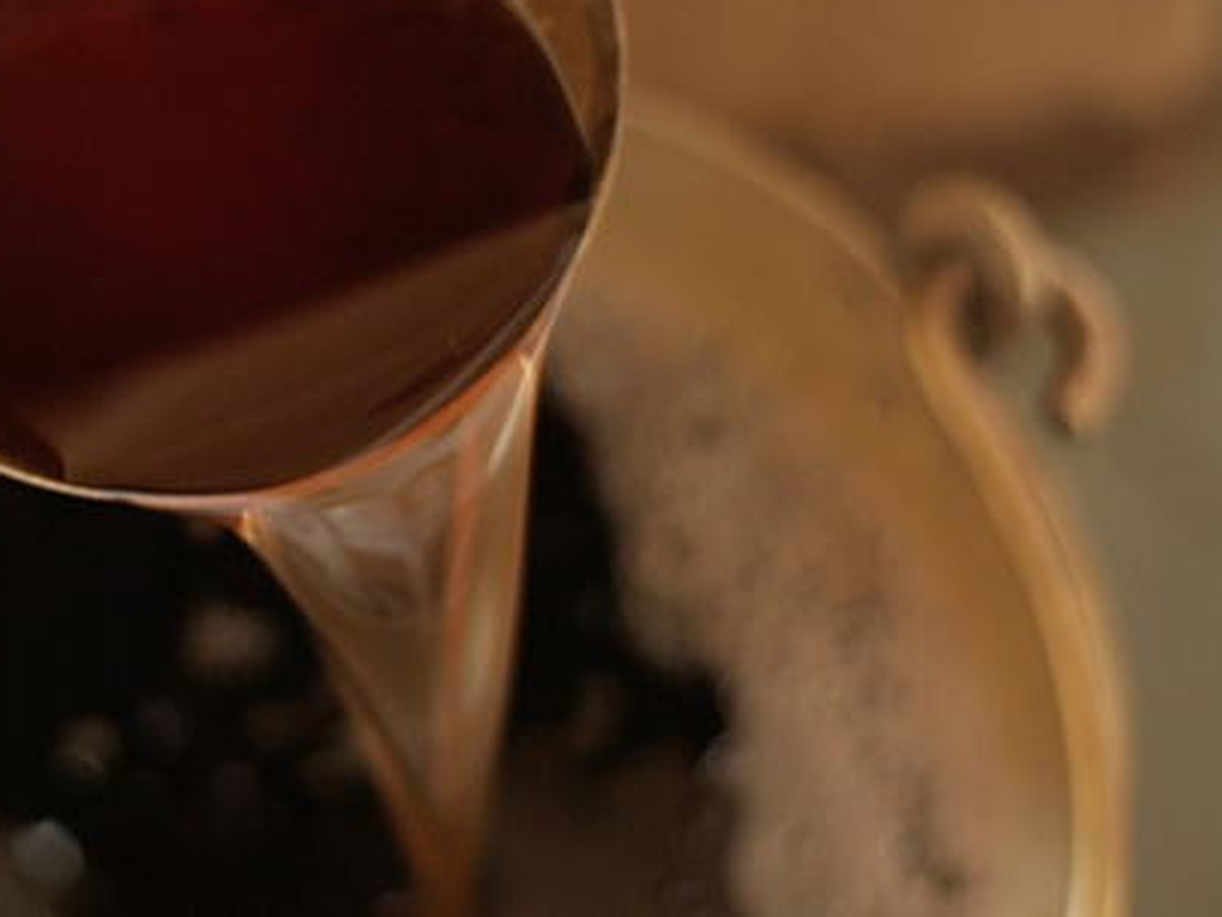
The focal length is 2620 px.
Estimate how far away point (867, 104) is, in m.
0.502
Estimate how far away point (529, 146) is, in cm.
30.9
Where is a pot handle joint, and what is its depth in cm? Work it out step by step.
Pixel: (1012, 294)
Edges: (912, 197), (1117, 396)
Span in the image = √((1117 - 912)² + (396 - 197)²) = 286 px
Physical span ≈ 4.5 cm
Depth = focal length × physical span / span in the image = 2620 × 4.5 / 286 = 41.2 cm
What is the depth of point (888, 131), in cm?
50.3
